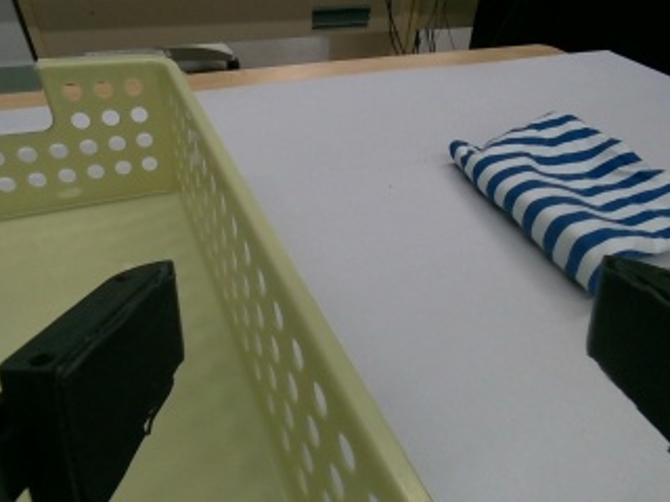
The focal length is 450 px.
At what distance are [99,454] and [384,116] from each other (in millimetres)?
375

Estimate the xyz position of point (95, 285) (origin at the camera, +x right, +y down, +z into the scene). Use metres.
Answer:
(-0.118, 0.017, 0.222)

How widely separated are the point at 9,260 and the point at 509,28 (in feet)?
4.82

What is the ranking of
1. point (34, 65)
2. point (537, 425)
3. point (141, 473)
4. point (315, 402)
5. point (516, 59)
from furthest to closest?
point (516, 59)
point (34, 65)
point (537, 425)
point (141, 473)
point (315, 402)

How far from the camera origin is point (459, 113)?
41.8cm

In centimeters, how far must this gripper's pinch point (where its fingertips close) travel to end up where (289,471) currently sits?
8.9

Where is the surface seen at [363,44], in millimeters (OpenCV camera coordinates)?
(116, -845, 1849)

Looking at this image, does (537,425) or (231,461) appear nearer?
(231,461)

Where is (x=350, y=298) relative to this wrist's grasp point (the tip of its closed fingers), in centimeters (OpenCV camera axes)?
(-0.3, 1.8, 12.0)

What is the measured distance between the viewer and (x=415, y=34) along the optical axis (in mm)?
1642

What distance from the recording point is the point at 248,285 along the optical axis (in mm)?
164

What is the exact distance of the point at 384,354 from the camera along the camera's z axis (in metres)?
0.21

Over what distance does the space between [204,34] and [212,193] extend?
4.442 ft

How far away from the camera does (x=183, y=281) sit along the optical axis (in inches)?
9.09

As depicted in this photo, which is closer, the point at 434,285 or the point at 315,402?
the point at 315,402

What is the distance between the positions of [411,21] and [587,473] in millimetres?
1698

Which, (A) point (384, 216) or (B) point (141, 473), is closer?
(B) point (141, 473)

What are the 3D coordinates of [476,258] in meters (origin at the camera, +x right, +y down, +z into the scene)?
(0.082, 0.004, 0.264)

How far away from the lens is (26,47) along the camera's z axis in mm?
1139

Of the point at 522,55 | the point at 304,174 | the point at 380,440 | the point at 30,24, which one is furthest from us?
the point at 30,24

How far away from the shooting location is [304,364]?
12.4 centimetres

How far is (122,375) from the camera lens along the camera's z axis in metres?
0.07

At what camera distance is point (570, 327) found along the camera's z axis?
230mm

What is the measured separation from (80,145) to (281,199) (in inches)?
4.66

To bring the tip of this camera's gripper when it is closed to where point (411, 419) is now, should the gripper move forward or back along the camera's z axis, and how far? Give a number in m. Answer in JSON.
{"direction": "forward", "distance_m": 0.072}

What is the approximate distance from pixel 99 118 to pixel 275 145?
0.428 ft

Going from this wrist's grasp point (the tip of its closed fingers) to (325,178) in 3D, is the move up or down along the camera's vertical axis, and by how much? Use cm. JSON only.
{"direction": "up", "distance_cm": 5.7}
